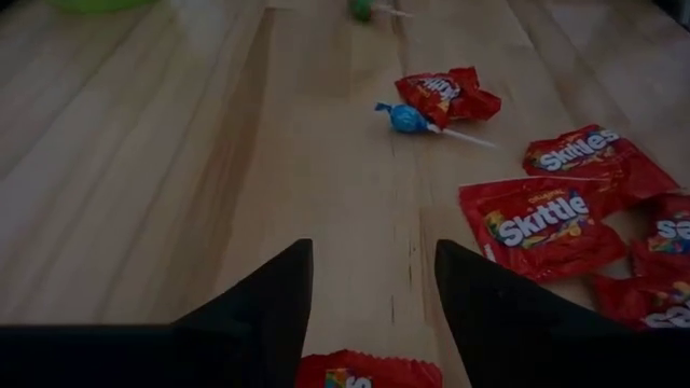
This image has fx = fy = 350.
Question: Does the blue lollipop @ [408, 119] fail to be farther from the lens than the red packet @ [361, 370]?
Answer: no

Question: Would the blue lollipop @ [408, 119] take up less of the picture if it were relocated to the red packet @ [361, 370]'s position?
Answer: no

